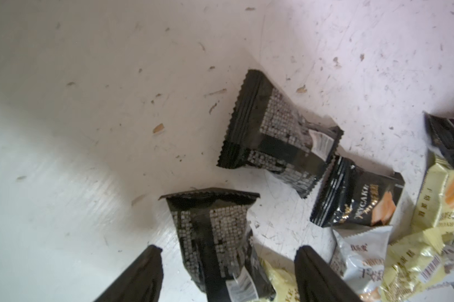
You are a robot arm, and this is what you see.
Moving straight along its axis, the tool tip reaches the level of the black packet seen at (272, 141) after 27 mm.
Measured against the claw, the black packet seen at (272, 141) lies right.
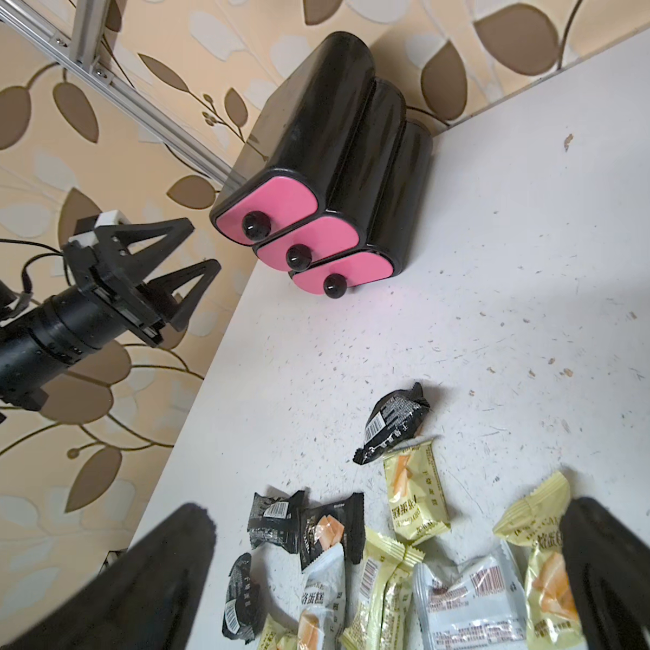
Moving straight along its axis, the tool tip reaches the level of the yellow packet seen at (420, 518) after 118 mm.
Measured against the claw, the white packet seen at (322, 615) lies left.
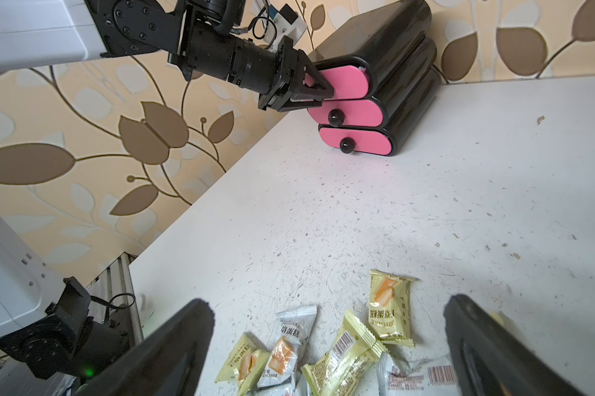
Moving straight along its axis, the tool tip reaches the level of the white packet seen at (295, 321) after 136 mm.
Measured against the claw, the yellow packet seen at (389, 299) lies right.
